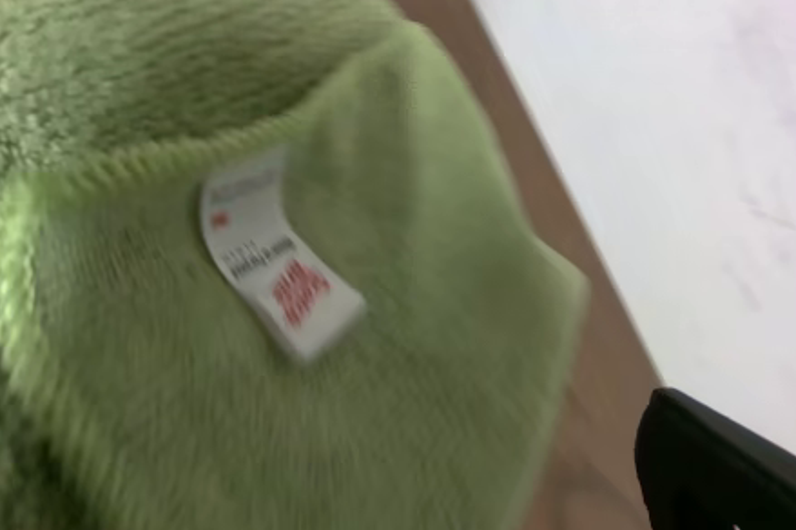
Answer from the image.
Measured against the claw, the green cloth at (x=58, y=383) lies left.
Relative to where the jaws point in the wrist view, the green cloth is 0.2 cm up.
